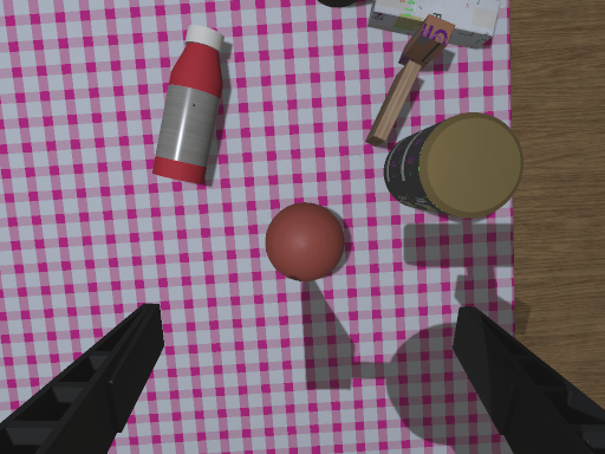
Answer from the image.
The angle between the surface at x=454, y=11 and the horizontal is 0°.
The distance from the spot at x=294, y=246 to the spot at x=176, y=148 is 12.4 cm.
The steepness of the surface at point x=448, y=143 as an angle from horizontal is 0°.
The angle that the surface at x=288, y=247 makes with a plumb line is 67°.
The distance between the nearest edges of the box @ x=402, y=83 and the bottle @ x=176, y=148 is 13.0 cm.
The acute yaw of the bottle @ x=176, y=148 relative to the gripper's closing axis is 78°.
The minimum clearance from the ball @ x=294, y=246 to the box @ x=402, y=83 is 6.9 cm.
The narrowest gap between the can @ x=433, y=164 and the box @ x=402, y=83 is 1.3 cm.
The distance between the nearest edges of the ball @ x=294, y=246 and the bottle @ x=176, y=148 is 6.7 cm.
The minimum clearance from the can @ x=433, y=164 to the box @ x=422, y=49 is 5.5 cm.
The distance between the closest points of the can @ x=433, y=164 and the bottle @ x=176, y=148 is 15.1 cm.
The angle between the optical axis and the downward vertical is 6°.
